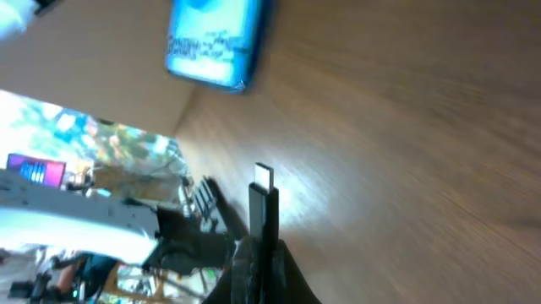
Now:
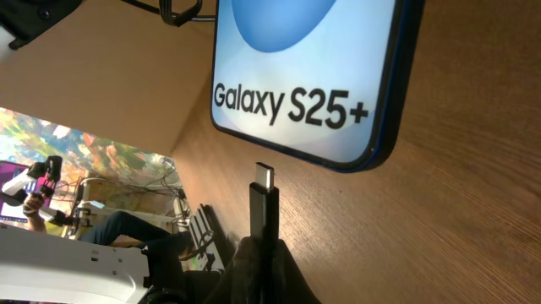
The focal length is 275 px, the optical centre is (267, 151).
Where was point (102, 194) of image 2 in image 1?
[108, 183]
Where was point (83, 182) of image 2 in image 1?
[89, 172]
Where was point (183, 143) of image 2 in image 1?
[184, 125]
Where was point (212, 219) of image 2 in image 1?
[215, 188]
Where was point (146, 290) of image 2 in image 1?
[157, 240]
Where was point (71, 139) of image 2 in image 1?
[75, 131]
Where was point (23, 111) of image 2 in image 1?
[32, 96]
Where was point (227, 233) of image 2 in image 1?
[229, 200]
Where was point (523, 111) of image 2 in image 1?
[483, 63]
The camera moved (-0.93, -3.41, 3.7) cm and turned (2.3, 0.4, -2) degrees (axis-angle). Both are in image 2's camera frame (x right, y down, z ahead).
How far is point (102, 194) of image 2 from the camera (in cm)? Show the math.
In image 1: (108, 183)
Lens distortion: small
With the camera's turn undone = (108, 183) rotated by (-2.3, -0.4, 2) degrees = (103, 189)
Disparity in y = 189 - 194 = -5 px, too small to triangulate
Estimated depth ≈ 217.7 cm
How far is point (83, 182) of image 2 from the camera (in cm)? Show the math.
In image 1: (89, 172)
Lens distortion: small
With the camera's turn undone = (89, 172) rotated by (-2.3, -0.4, 2) degrees = (85, 177)
Disparity in y = 177 - 182 = -5 px, too small to triangulate
Estimated depth ≈ 215.7 cm
